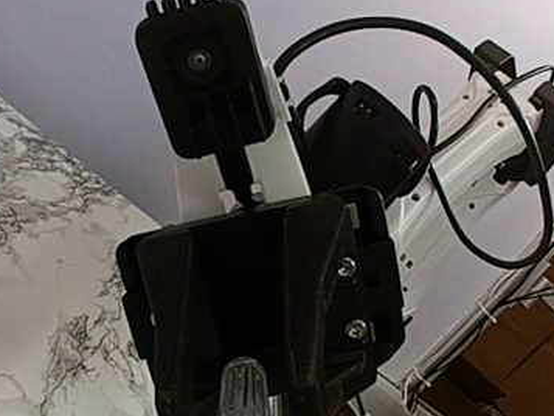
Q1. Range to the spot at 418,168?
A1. The camera is 10.5 inches from the spot at 418,168.

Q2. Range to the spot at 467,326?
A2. The camera is 31.3 inches from the spot at 467,326.

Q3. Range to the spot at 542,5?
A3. The camera is 27.1 inches from the spot at 542,5.

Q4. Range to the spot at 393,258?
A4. The camera is 7.5 inches from the spot at 393,258.

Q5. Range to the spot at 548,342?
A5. The camera is 81.6 inches from the spot at 548,342.

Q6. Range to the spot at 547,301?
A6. The camera is 30.5 inches from the spot at 547,301.

